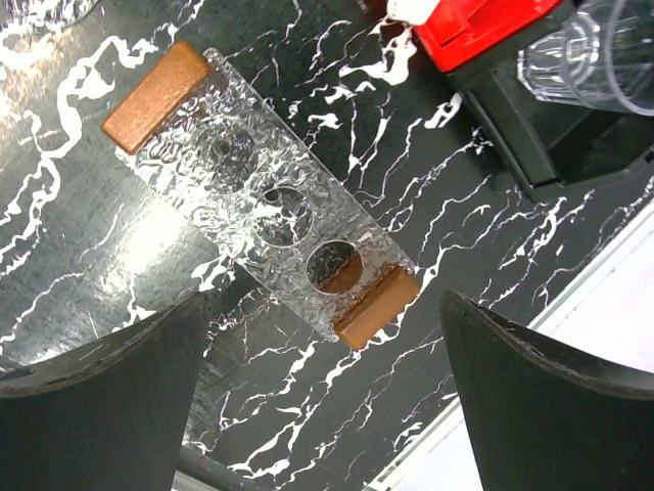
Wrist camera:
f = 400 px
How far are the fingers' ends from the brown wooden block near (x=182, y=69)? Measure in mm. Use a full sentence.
Right now, the brown wooden block near (x=182, y=69) is 131 millimeters from the gripper tips.
